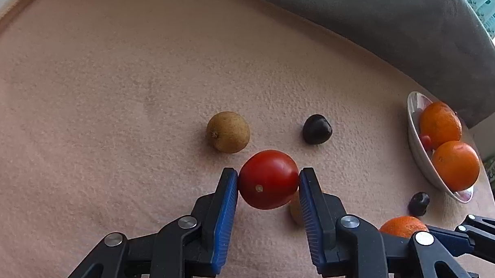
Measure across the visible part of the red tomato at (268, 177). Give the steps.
Actual span: about 3.1 cm
Opposite edges: (268, 149), (268, 210)
Apparent span = 210 - 149 = 61 px
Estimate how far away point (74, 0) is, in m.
0.159
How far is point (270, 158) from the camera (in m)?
0.120
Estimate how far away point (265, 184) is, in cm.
11.5
